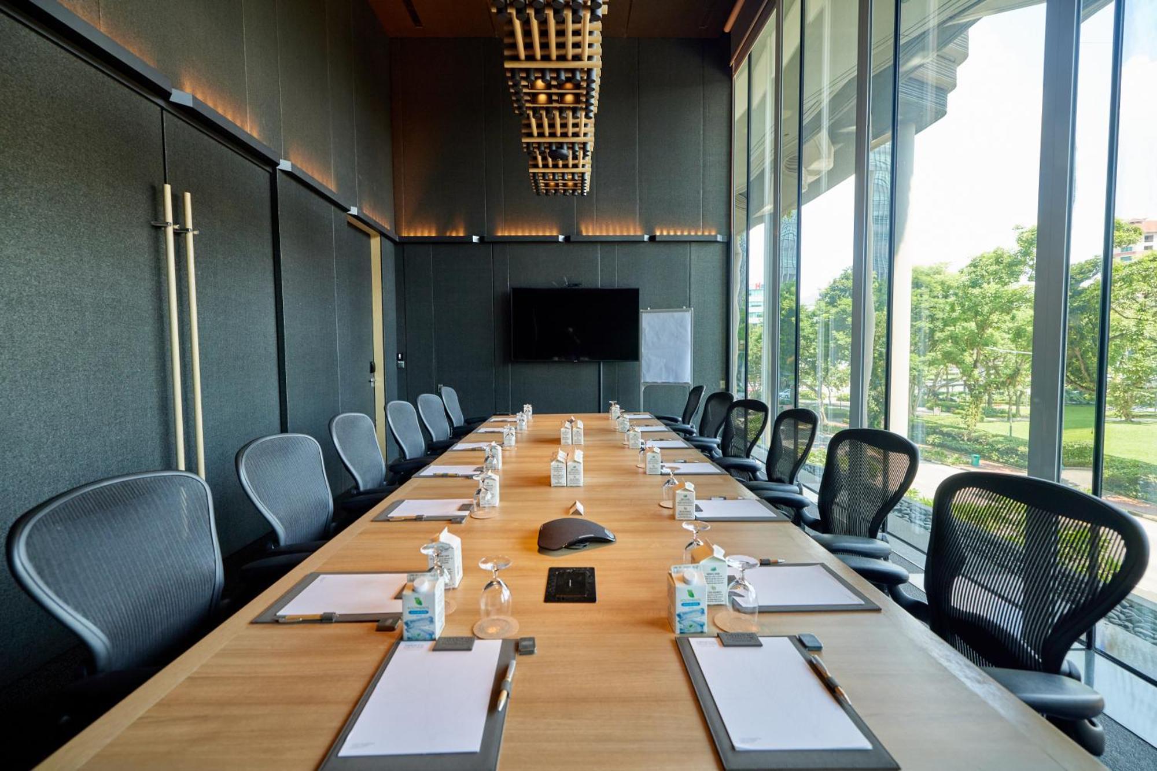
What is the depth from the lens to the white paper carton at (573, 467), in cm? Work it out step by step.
Edge pixels: (575, 449), (575, 486)
True span across the view ≈ 17.1 cm
Span in pixels = 486 - 449 = 37 px
Focal length ≈ 510 px
Depth = focal length · true span / span in pixels = 510 · 17.1 / 37 = 235.7 cm
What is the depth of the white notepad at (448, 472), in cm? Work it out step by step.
Edge pixels: (420, 470), (481, 471)
True span across the view ≈ 32.0 cm
Span in pixels = √((481 - 420)² + (471 - 470)²) = 61 px
Depth = focal length · true span / span in pixels = 510 · 32.0 / 61 = 267.5 cm
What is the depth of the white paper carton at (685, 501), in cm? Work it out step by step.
Edge pixels: (684, 482), (684, 521)
True span across the view ≈ 13.9 cm
Span in pixels = 521 - 482 = 39 px
Depth = focal length · true span / span in pixels = 510 · 13.9 / 39 = 181.8 cm
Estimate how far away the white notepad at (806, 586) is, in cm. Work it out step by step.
Edge pixels: (746, 573), (865, 604)
True span across the view ≈ 31.8 cm
Span in pixels = √((865 - 746)² + (604 - 573)²) = 123 px
Depth = focal length · true span / span in pixels = 510 · 31.8 / 123 = 131.9 cm
